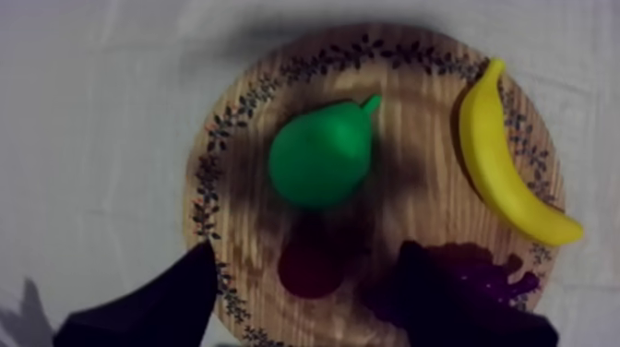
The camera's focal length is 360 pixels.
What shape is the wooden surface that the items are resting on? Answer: The wooden surface is round.
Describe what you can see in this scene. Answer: A wooden board with a dark leafy border sits on a pale cloth, holding a green pear, a yellow banana, a dark red fruit and a purple bunch that looks like grapes. Two dark gripper fingers reach in from the bottom and partly cover the items there.
depth of the pear at [321, 166]
No need to be exact. Reply in plain English. Answer: The image puts the pear at [321, 166] at a depth of 8 inches.
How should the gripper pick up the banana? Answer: Close the fingers gently across the middle of its curved body, one on each side, and lift it straight up.
How far is the pear at [321, 166] from the spot at pixel [49, 227]? No need to be exact. Reply in plain English. Answer: The vector from the pear at [321, 166] to the spot at pixel [49, 227] has a length of 13 inches.
